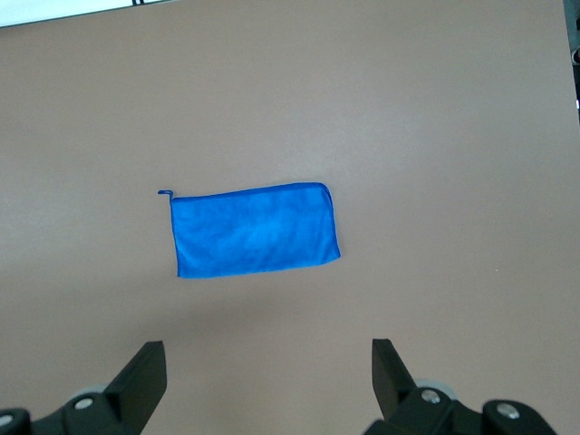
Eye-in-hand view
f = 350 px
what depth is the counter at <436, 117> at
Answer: It's 0.637 m away.
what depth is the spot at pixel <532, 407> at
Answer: It's 0.667 m away.
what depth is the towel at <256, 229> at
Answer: It's 0.641 m away.
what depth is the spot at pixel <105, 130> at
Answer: It's 0.630 m away.
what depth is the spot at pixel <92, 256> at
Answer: It's 0.643 m away.
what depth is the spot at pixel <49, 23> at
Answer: It's 0.620 m away.
